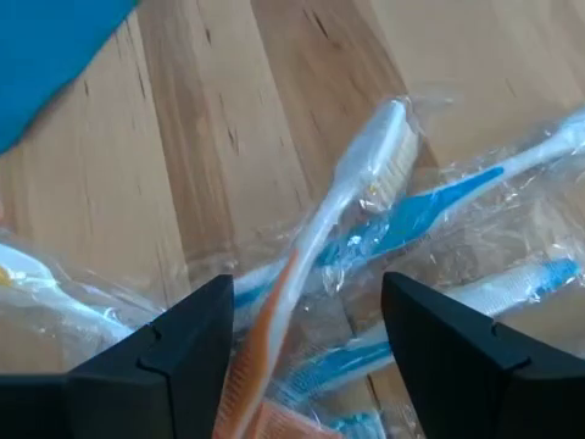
Not the pixel distance, the real one: how far is the surface at <154, 288> from the orange-handled toothbrush @ <336, 214>? -> 2.4 inches
What is the depth value of the surface at <539, 111>? -> 5.4 inches
From the camera, how far is the orange-handled toothbrush @ <336, 214>? -> 4.2 inches
From where this photo was taken, how far away is the surface at <382, 243>? -> 4.4 inches
Camera distance of the surface at <154, 288>? -> 4.7 inches
In this image, which is closer: the surface at <81, 142> or the surface at <312, 355>? -> the surface at <312, 355>
depth of the surface at <368, 343> -> 4.4 inches
From the surface at <307, 332>, how far is the surface at <368, 343>? -> 0.7 inches
